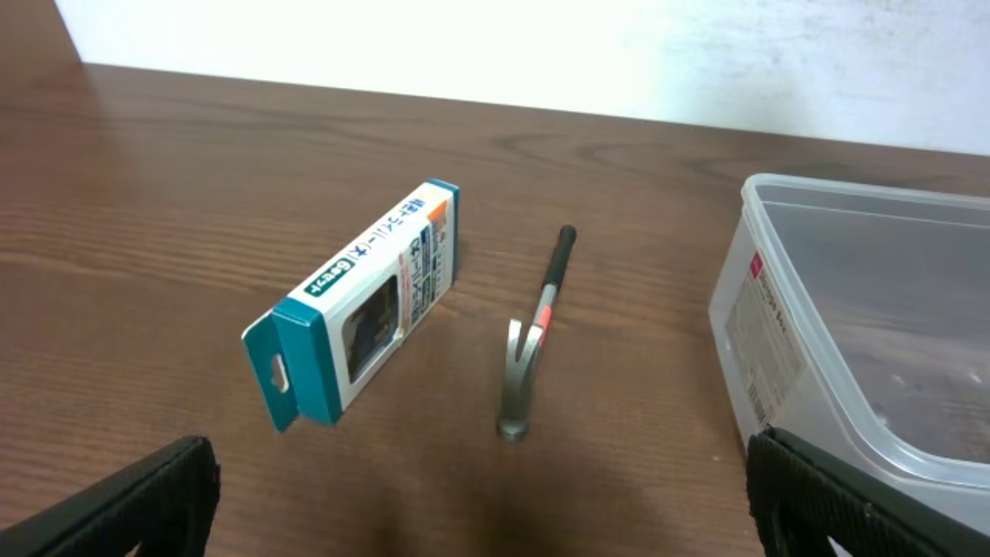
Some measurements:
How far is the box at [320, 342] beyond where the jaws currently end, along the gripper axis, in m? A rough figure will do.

0.12 metres

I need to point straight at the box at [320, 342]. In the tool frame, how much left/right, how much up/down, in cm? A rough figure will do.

8 centimetres to the left and 5 centimetres down

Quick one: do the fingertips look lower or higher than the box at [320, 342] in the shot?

lower

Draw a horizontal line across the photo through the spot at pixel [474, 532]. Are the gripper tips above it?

yes

